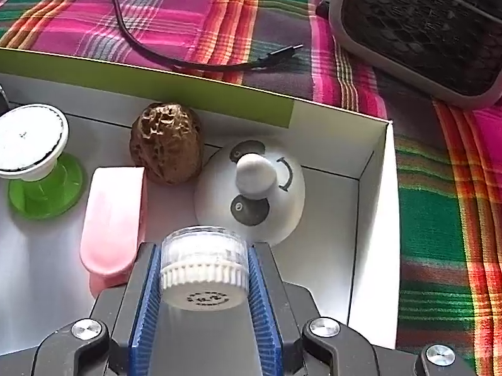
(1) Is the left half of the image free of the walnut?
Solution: No.
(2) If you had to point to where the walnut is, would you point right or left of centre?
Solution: Left.
